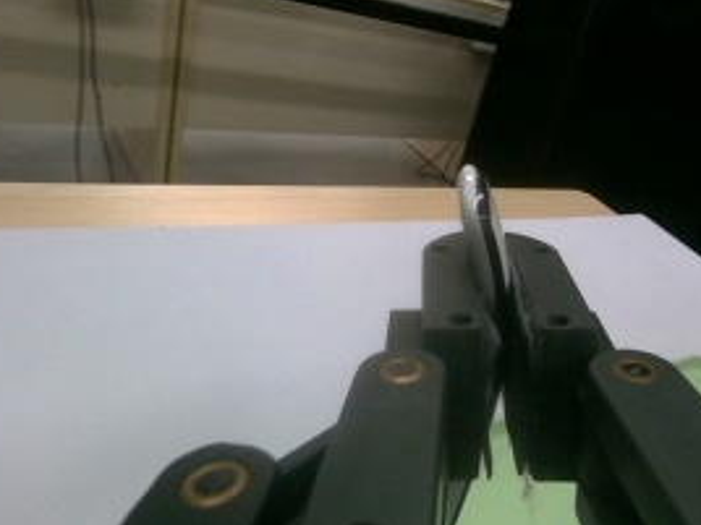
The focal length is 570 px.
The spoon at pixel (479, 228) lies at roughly 3.6in from the camera.
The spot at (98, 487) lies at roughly 10.5in from the camera.
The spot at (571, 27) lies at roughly 51.1in from the camera.
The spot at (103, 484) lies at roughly 10.6in from the camera.
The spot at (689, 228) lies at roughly 46.1in from the camera.
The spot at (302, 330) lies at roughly 14.9in from the camera.
